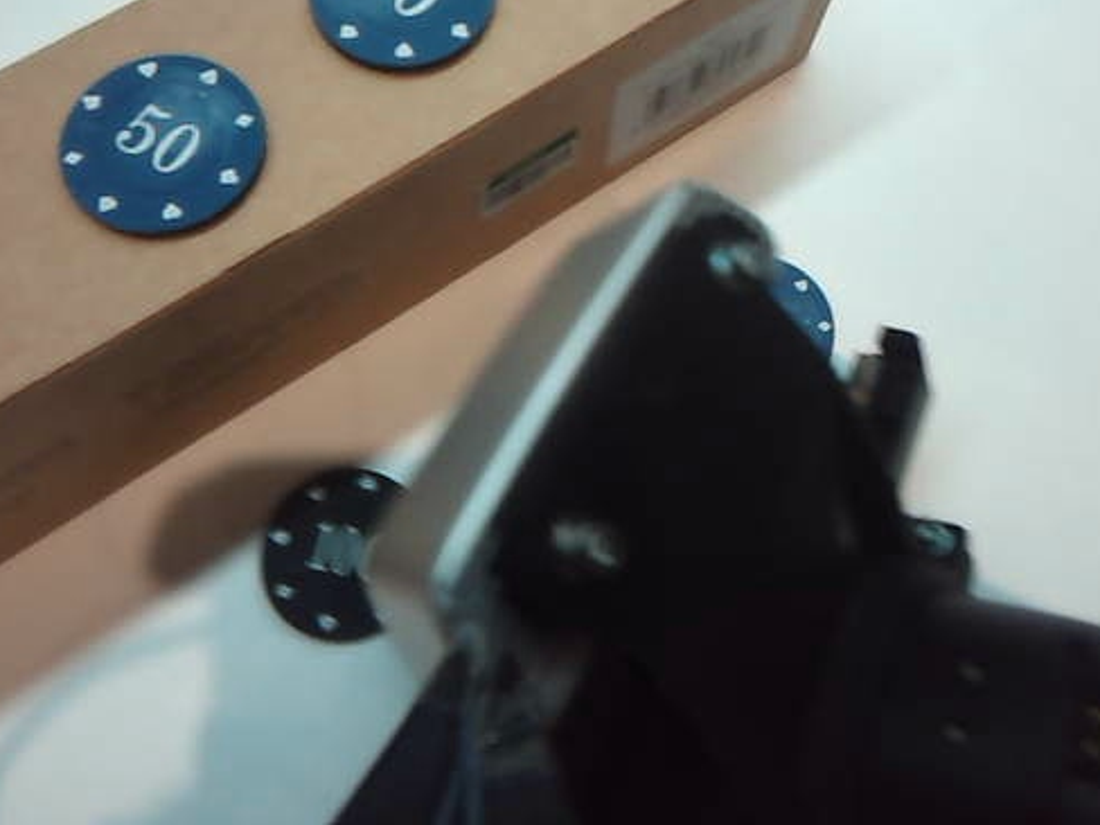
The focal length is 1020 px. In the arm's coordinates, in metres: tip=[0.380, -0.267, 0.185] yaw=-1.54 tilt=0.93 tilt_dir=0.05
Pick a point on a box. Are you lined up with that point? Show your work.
Box: at (39, 318)
Going straight down, the gripper lands at: (536, 725)
Gap right in the picture ≈ -0.091 m
Gap up in the picture ≈ 0.066 m
Picture right, in the arm's axes = (cos(yaw), sin(yaw)) = (cos(-1.54), sin(-1.54)) = (0.031, -1.000)
Picture up, in the arm's axes = (-sin(yaw), cos(yaw)) = (1.000, 0.031)
Move = gap right * picture right + gap up * picture up = -0.091 * (0.031, -1.000) + 0.066 * (1.000, 0.031) = (0.063, 0.093) m
New position = tip + move = (0.380, -0.267) + (0.063, 0.093) = (0.443, -0.174) m
Distance to move = sqrt(0.063^2 + 0.093^2) = 0.112 m
Lined up (within 0.02 m)? 0.112 >= 0.02, so no
